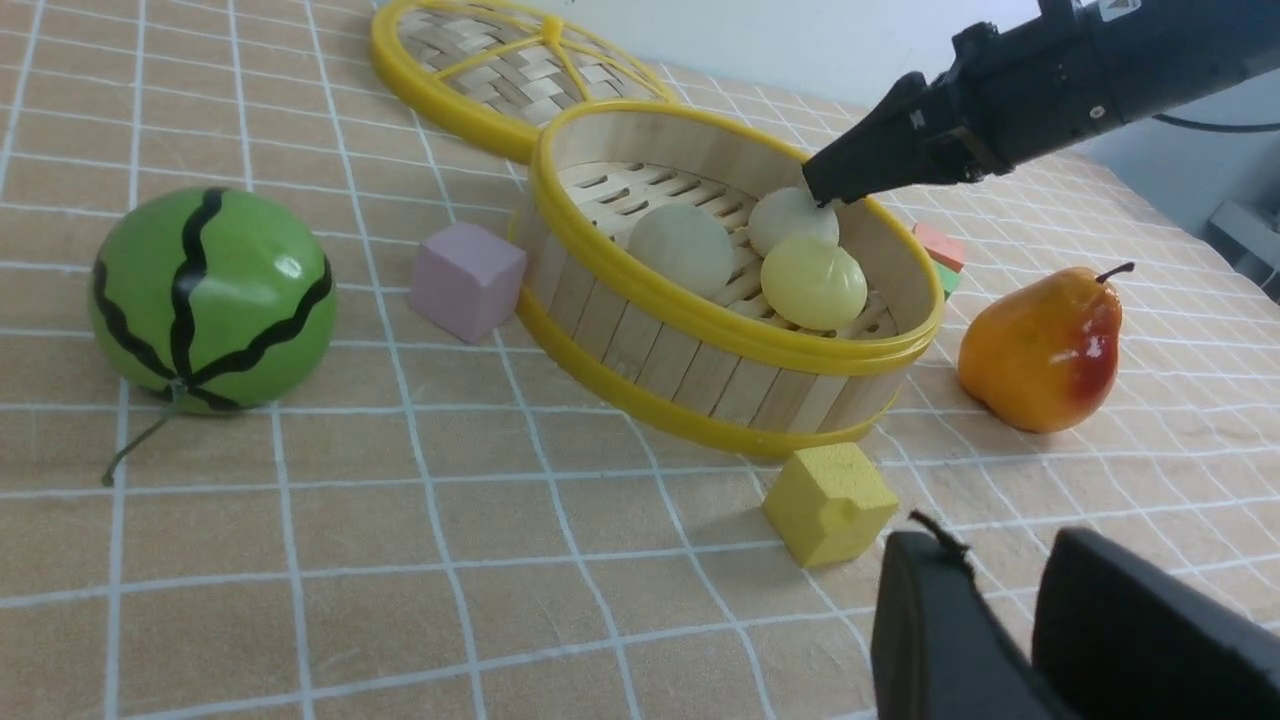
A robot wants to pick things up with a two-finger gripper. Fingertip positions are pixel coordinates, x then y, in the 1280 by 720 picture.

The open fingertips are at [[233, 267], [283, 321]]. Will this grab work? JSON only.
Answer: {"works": false, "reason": "too_narrow"}

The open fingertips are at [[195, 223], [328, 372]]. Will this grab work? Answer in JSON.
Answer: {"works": true}

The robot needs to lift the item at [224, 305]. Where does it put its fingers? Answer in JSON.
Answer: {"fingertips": [[59, 284], [362, 318]]}

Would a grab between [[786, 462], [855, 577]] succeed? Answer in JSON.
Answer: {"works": true}

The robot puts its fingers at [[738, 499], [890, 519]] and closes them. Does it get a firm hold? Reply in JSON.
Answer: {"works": true}

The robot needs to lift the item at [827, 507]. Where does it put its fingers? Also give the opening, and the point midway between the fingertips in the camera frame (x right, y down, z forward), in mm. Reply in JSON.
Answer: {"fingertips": [[760, 545], [896, 524]], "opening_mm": 76, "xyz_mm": [77, 68, 374]}

